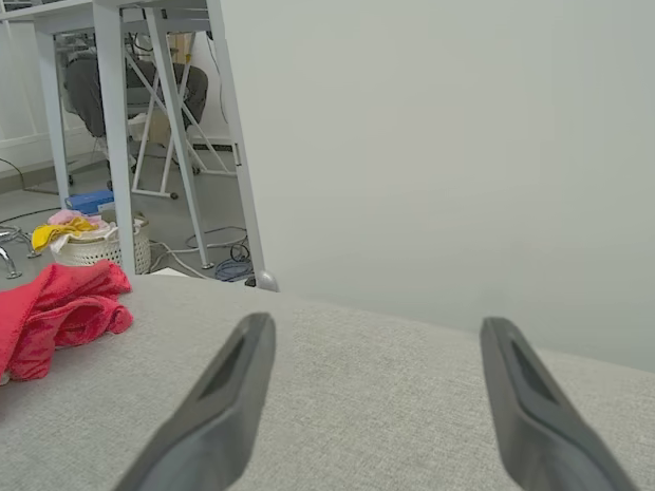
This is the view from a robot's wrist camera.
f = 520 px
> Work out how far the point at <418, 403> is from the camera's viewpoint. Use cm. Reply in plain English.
Estimated at 32.1 centimeters.
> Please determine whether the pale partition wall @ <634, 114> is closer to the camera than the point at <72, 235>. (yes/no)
yes
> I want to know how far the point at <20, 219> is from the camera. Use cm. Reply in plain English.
That's 245.0 centimeters.
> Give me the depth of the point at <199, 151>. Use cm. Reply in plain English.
Close to 315.8 centimeters.
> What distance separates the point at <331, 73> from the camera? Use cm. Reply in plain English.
The camera is 66.8 centimeters from the point at <331, 73>.
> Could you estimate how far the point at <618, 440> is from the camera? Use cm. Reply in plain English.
I'd say 27.1 centimeters.
